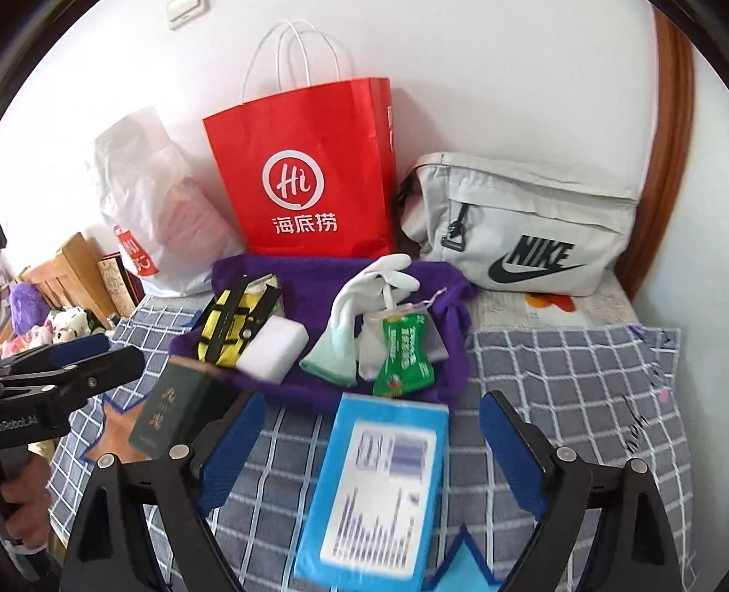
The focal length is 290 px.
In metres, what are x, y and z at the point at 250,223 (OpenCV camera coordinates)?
(-0.171, -0.110, 0.404)

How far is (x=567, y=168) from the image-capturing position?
0.339 meters

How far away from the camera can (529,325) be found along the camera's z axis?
0.326 metres

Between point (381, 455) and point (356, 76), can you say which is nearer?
point (381, 455)

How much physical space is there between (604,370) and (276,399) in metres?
0.386

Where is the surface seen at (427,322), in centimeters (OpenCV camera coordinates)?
(7.2, 2.9, 32.4)

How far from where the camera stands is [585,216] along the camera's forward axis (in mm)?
287

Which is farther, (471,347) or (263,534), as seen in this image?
(471,347)

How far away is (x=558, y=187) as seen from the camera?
282mm

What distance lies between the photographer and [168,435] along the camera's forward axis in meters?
0.203

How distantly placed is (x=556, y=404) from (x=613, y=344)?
0.470 ft

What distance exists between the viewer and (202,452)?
64 mm

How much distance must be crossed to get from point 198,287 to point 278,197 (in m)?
0.203

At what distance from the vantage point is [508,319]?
339 mm

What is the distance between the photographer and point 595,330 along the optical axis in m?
0.302

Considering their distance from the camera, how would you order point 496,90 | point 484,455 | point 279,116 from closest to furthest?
point 484,455
point 279,116
point 496,90

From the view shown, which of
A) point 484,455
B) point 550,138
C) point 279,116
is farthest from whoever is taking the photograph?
point 550,138

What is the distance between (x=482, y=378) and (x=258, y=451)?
248 millimetres

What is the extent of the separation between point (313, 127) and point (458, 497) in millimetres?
405

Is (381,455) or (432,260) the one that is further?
(432,260)

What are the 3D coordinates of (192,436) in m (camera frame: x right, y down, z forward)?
(-0.167, 0.132, 0.218)

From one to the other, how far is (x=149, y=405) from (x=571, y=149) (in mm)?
673

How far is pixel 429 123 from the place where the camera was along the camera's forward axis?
0.370 meters
